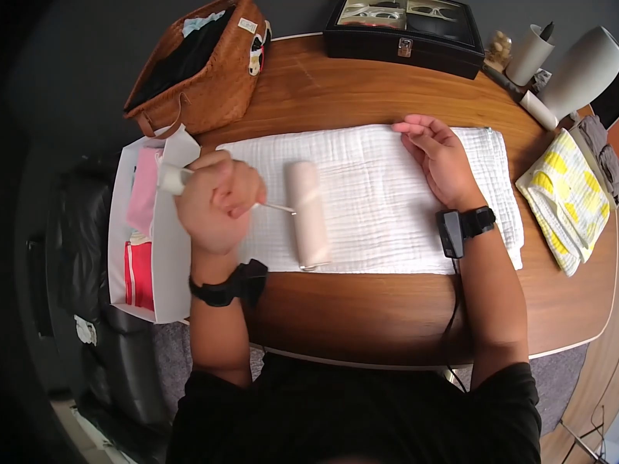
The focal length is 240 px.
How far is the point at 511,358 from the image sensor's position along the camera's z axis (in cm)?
20.3

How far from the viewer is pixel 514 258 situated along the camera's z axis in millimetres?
289

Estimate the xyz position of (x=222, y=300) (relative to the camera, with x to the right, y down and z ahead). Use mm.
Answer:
(-107, 82, 267)

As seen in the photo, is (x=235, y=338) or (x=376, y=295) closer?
(x=235, y=338)

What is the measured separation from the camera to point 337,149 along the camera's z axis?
381mm

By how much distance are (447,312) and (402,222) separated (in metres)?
0.171

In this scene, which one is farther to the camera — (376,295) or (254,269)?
(376,295)

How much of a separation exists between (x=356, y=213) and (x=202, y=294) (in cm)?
25.2

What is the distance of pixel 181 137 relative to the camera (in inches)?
15.91

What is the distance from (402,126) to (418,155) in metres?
0.057

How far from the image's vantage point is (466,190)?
0.266 metres

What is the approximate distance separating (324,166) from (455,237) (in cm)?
23.8

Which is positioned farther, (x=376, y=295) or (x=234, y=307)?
(x=376, y=295)

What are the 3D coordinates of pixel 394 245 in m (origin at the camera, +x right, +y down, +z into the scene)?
(0.128, 0.021, 0.343)

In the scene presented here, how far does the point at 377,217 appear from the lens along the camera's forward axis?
35.7 cm

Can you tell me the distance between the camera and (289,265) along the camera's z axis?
0.388 metres

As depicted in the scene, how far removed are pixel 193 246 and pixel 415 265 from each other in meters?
0.306

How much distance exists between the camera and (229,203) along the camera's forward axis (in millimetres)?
221

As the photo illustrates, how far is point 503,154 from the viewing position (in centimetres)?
29.1

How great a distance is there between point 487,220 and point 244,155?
42.1cm

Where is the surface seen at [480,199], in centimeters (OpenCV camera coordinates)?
(23.8, -4.5, 26.7)
